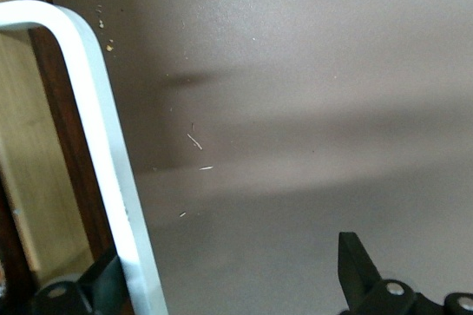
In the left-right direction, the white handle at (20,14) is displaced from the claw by 7.7 centimetres to the left.
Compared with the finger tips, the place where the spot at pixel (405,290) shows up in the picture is lower.
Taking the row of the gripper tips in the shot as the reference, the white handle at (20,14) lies above it.
